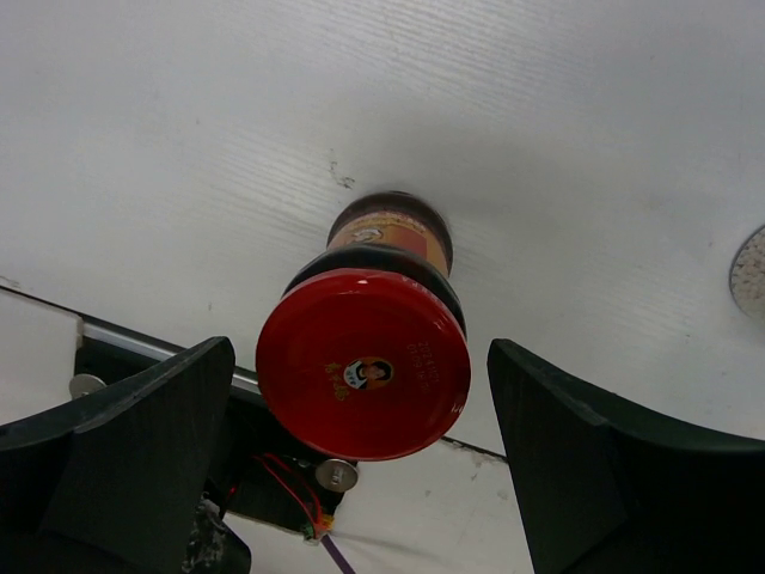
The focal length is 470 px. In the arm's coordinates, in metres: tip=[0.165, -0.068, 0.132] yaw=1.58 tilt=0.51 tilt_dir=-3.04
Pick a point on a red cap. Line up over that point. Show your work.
Red cap: pixel (362, 361)
Going straight down, the gripper lands at: (360, 347)
Offset right in the picture ~ 0.002 m
Offset up in the picture ~ 0.003 m
Picture right, in the arm's axes = (cos(yaw), sin(yaw)) = (cos(1.58), sin(1.58)) = (-0.009, 1.000)
Picture up, in the arm's axes = (-sin(yaw), cos(yaw)) = (-1.000, -0.009)
Move = offset right * picture right + offset up * picture up = 0.002 * (-0.009, 1.000) + 0.003 * (-1.000, -0.009) = (-0.003, 0.002) m
New position = tip + move = (0.165, -0.068) + (-0.003, 0.002) = (0.162, -0.066) m
Length of the move = sqrt((-0.003)**2 + 0.002**2) = 0.004 m
Lined up to begin with (within 0.02 m)? 0.004 < 0.02, so yes
